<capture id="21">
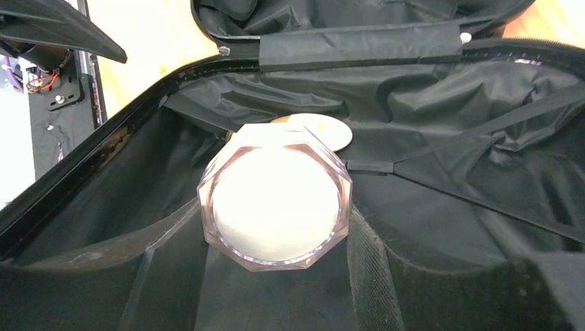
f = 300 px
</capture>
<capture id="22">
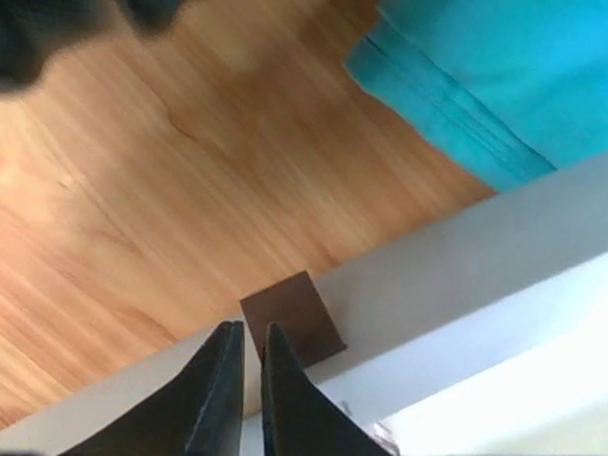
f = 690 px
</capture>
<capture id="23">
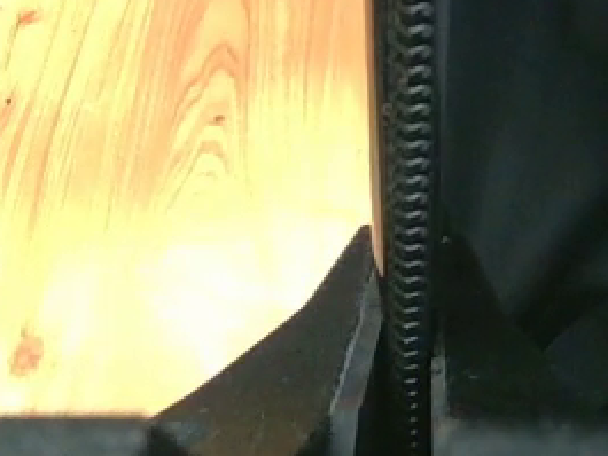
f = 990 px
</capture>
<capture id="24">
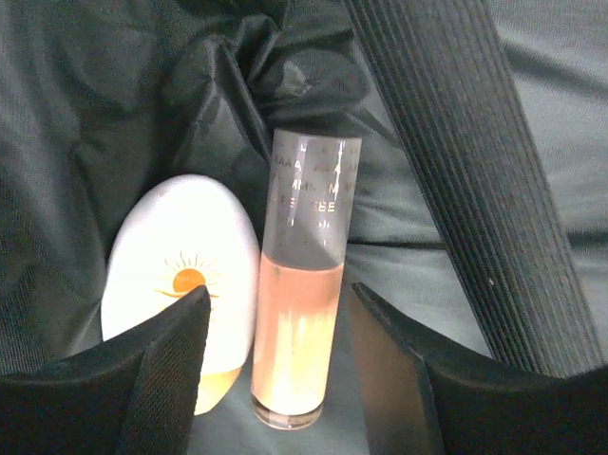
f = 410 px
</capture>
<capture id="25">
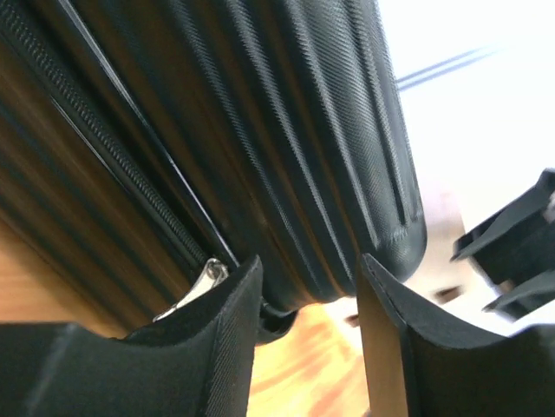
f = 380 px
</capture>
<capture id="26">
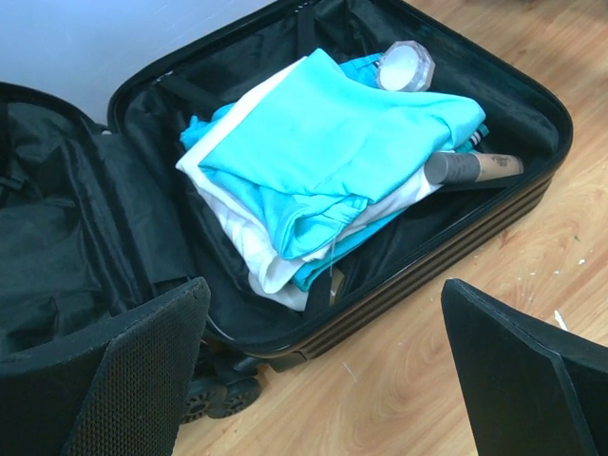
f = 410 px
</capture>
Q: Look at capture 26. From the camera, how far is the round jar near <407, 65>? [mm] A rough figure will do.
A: ~470 mm
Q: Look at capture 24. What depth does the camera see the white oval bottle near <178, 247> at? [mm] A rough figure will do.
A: ~143 mm
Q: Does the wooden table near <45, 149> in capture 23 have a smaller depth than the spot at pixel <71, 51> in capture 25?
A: no
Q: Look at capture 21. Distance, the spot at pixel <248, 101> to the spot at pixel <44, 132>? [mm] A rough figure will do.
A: ~402 mm
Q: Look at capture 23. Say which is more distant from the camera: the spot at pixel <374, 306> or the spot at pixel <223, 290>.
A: the spot at pixel <223, 290>
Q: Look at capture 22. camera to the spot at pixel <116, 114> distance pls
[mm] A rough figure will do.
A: ~345 mm
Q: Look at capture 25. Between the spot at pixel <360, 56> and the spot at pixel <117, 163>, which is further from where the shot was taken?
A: the spot at pixel <117, 163>
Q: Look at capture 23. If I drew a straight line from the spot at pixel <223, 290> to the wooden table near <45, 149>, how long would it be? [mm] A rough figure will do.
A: ~89 mm
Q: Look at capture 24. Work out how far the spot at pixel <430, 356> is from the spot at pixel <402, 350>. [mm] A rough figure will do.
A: ~8 mm
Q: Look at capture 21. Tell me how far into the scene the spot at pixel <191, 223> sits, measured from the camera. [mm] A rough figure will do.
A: ~111 mm
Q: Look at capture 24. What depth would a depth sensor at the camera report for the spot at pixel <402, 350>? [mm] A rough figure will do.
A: ~86 mm
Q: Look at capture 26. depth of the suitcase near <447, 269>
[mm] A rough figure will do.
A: ~375 mm
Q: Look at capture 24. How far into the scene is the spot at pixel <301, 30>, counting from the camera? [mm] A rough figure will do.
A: ~143 mm
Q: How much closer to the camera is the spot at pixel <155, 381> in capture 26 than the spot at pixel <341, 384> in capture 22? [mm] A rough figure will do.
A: 35 mm
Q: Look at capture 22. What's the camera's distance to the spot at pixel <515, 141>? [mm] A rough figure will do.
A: ~266 mm
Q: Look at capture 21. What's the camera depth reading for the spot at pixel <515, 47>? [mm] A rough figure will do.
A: ~302 mm
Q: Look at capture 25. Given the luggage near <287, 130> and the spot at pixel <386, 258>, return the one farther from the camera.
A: the spot at pixel <386, 258>
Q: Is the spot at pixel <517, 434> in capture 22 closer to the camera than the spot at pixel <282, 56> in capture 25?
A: no
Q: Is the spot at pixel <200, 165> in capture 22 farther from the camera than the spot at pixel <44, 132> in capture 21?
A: no
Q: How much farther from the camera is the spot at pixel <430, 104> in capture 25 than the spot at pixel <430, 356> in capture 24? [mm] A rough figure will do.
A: 804 mm
